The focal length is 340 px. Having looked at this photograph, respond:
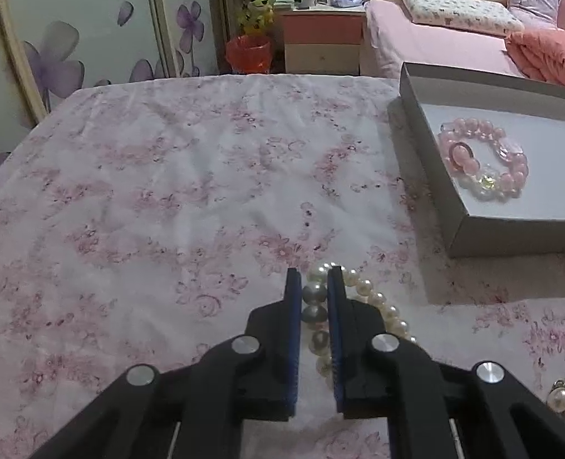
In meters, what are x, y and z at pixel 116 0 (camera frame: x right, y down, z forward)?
(-0.606, -0.764, 0.887)

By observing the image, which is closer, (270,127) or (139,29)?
(270,127)

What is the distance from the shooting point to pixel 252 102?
315mm

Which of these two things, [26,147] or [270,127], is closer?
[270,127]

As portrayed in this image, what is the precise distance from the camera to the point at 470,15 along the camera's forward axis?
1.281m

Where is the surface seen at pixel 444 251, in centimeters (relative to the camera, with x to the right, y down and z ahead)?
(9.5, 1.5, 18.7)

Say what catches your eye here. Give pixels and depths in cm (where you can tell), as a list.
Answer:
- white pearl bracelet (315,313)
- floral cloth (149,194): 23.8 cm
- pink bead bracelet (483,158)

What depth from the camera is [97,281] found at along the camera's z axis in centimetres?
18.9

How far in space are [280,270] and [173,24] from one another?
151.5cm

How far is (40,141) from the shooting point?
12.30 inches

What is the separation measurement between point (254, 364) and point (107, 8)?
4.064 ft

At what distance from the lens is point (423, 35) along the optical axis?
1249 millimetres

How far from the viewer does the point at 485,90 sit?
0.931 ft

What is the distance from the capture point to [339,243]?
0.650 feet

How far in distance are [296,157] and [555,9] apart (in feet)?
7.806

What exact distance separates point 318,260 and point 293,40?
1834 mm

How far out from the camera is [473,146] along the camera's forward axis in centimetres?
24.1

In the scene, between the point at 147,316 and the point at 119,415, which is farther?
the point at 147,316
